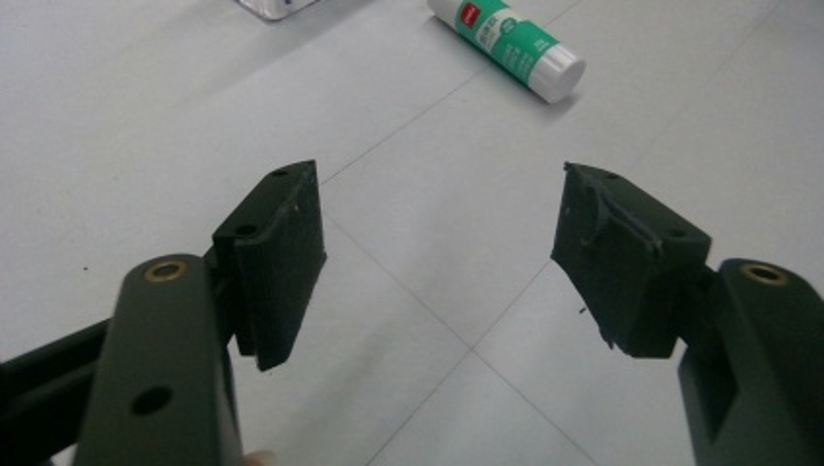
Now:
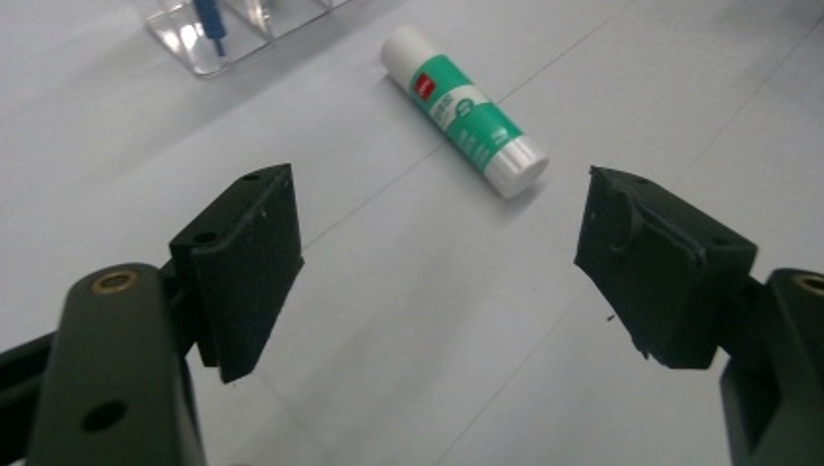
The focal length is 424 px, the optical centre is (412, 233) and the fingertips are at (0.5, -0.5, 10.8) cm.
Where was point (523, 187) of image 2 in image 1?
[564, 94]
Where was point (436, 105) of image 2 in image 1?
[481, 29]
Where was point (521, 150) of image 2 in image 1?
[562, 53]
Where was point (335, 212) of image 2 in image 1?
[397, 119]
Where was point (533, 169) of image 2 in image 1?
[573, 70]
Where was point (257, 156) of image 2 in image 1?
[324, 79]
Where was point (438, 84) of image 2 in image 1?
[482, 9]
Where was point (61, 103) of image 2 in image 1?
[154, 46]
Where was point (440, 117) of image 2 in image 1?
[485, 39]
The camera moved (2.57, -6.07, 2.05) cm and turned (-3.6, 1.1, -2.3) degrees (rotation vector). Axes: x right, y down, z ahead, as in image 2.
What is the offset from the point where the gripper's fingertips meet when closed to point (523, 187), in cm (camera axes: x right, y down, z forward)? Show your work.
Match in image 1: (564, 94)
Lens distortion: small
Corrected for the turn = (564, 94) rotated by (3.6, -1.1, 2.3) degrees = (564, 71)
Disparity in y = 71 − 187 = -116 px
Pixels from centre = 71 − 233 = -162 px
Depth = (focal length × move down − pixels from centre × move ahead) ÷ disparity = (424 × (-6.07) − (-162) × 2.05) ÷ (-116) = (-2573.68 − (-332.1)) ÷ (-116) = -2241.58 ÷ (-116) = 19.3 cm
Right of the camera = (x − centre x) × depth ÷ focal length = (523 − 412) × 19.3 ÷ 424 = 5.1 cm
Down from the camera = (y − centre y) × depth ÷ focal length = (187 − 233) × 19.3 ÷ 424 = -2.1 cm
Offset = (right, down, depth) − fingertips = (5.1, -2.1, 19.3) − (0.5, -0.5, 10.8) = (4.6, -1.6, 8.5) cm
Would the fingertips close on that exact spot? no
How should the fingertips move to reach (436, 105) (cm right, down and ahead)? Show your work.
Match in image 1: (481, 29)
Lens distortion: small
Corrected for the turn = (481, 29) rotated by (3.6, -1.1, 2.3) degrees = (484, -1)
Disparity in y = -1 − 105 = -106 px
Pixels from centre = -1 − 233 = -234 px
Depth = (focal length × move down − pixels from centre × move ahead) ÷ disparity = (424 × (-6.07) − (-234) × 2.05) ÷ (-106) = (-2573.68 − (-479.7)) ÷ (-106) = -2093.98 ÷ (-106) = 19.8 cm
Right of the camera = (x − centre x) × depth ÷ focal length = (436 − 412) × 19.8 ÷ 424 = 1.1 cm
Down from the camera = (y − centre y) × depth ÷ focal length = (105 − 233) × 19.8 ÷ 424 = -6.0 cm
Offset = (right, down, depth) − fingertips = (1.1, -6.0, 19.8) − (0.5, -0.5, 10.8) = (0.6, -5.5, 9.0) cm
Would the fingertips close on that exact spot? no
